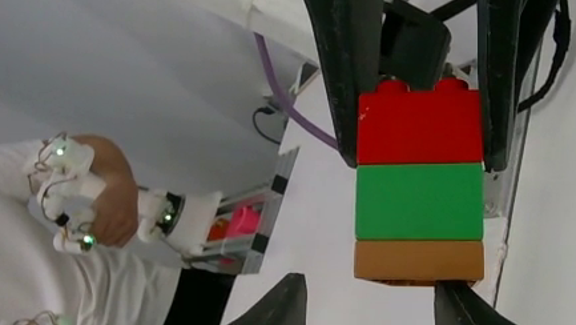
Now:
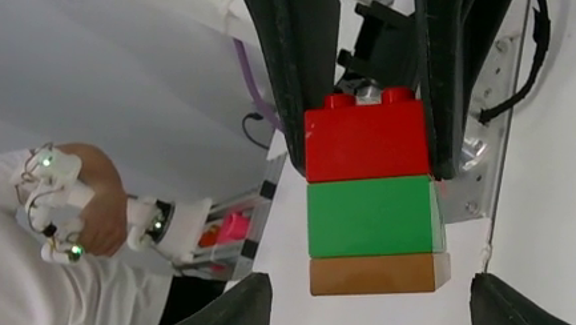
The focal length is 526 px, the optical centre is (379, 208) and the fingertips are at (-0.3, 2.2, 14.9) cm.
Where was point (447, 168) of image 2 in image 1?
[500, 158]
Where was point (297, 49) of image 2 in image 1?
[350, 38]
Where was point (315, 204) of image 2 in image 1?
[365, 186]
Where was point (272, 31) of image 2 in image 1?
[325, 19]
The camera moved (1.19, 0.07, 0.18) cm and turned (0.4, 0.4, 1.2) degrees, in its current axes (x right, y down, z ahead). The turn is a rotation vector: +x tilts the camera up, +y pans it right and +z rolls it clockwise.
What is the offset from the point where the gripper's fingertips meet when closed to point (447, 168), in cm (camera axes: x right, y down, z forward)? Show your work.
Match in image 1: (500, 158)
Lens distortion: small
Without the rotation = (500, 158) rotated by (-0.4, -0.4, -1.2) degrees = (495, 159)
Parallax in x = 495 - 447 = 48 px
Pixels from centre = 495 - 379 = 116 px
Depth = (focal length * move right - pixels from centre * move ahead) / parallax = (526 * 1.19 - 116 * 0.18) / 48 = (625.94 - 20.88) / 48 = 605.06 / 48 = 12.6 cm
Right of the camera = (x - centre x) * depth / focal length = (447 - 379) * 12.6 / 526 = 1.6 cm
Down from the camera = (y - centre y) * depth / focal length = (168 - 208) * 12.6 / 526 = -1.0 cm
From the fingertips = (right, down, depth) - fingertips = (1.6, -1.0, 12.6) - (-0.3, 2.2, 14.9) = (1.9, -3.2, -2.3) cm
If I closed now, would that point be between the fingertips? no
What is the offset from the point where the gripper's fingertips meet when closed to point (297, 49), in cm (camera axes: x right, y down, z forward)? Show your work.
Match in image 1: (350, 38)
Lens distortion: small
Without the rotation = (350, 38) rotated by (-0.4, -0.4, -1.2) degrees = (343, 43)
Parallax in x = 343 - 297 = 46 px
Pixels from centre = 343 - 379 = -36 px
Depth = (focal length * move right - pixels from centre * move ahead) / parallax = (526 * 1.19 - (-36) * 0.18) / 46 = (625.94 - (-6.48)) / 46 = 632.42 / 46 = 13.7 cm
Right of the camera = (x - centre x) * depth / focal length = (297 - 379) * 13.7 / 526 = -2.1 cm
Down from the camera = (y - centre y) * depth / focal length = (49 - 208) * 13.7 / 526 = -4.1 cm
From the fingertips = (right, down, depth) - fingertips = (-2.1, -4.1, 13.7) - (-0.3, 2.2, 14.9) = (-1.8, -6.3, -1.2) cm
If I closed now, would that point be between the fingertips? no
